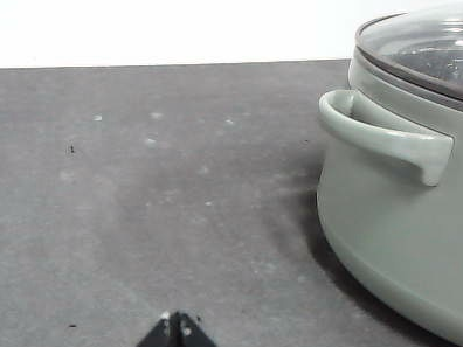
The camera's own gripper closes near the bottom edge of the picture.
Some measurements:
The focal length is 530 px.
**Question:** For the pot at (448, 212), what's the left/right correction for the gripper?
a) left 5 in
b) right 5 in
**Answer:** b

**Question:** find the forward offset of the pot at (448, 212) from the fingertips along the gripper's axis
a) 1 in
b) 5 in
c) 3 in
**Answer:** b

